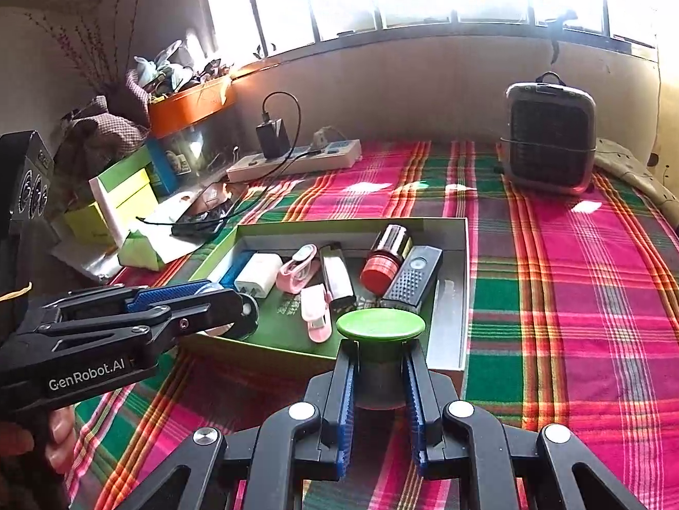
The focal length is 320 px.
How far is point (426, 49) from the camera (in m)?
0.46
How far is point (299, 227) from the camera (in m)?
0.30
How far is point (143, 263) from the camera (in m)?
0.34
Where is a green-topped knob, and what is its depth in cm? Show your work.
Position in the image: (381, 326)
Opposite edges: (336, 325), (424, 325)
Apparent size = 424 − 336 = 88 px
Physical size ≈ 3.2 cm
Distance from the camera = focal length × physical size / apparent size = 320 × 3.2 / 88 = 11.6 cm
